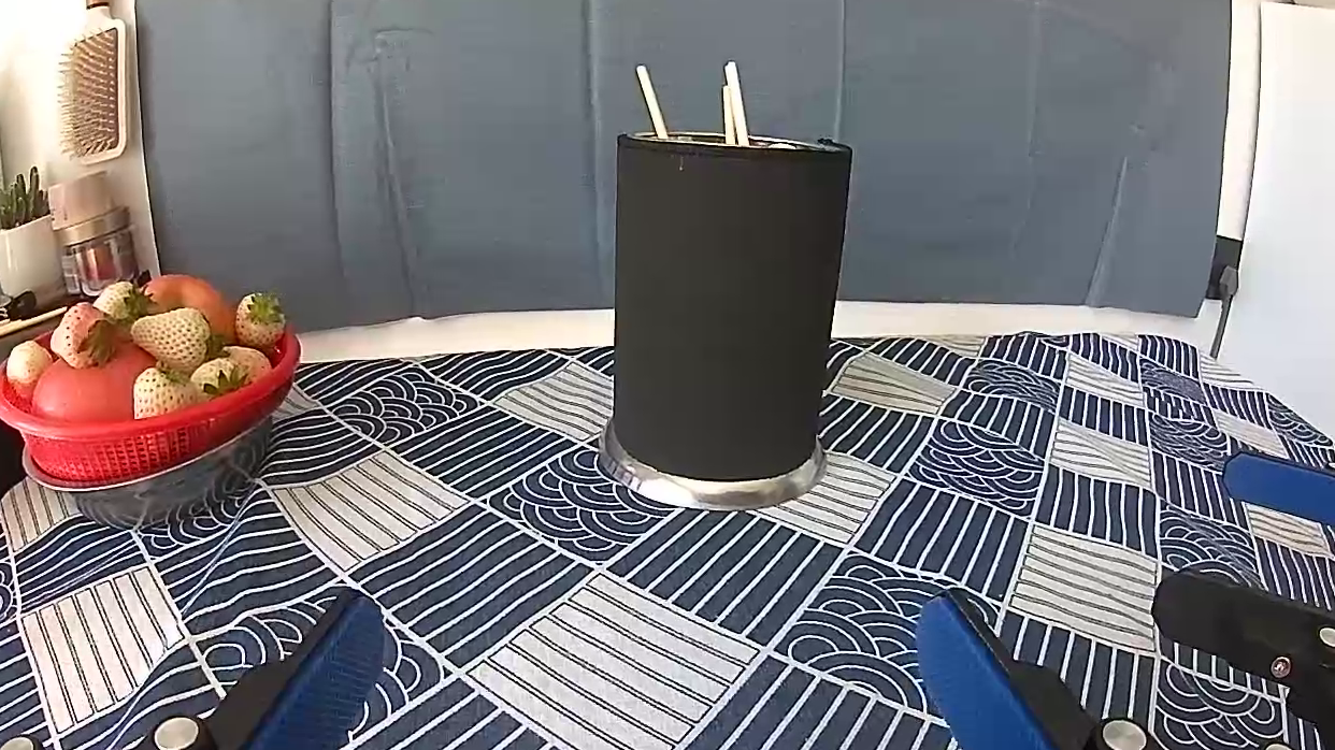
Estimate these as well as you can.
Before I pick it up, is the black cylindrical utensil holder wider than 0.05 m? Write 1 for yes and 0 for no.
1

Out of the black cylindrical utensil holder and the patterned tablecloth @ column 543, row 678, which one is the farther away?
The black cylindrical utensil holder.

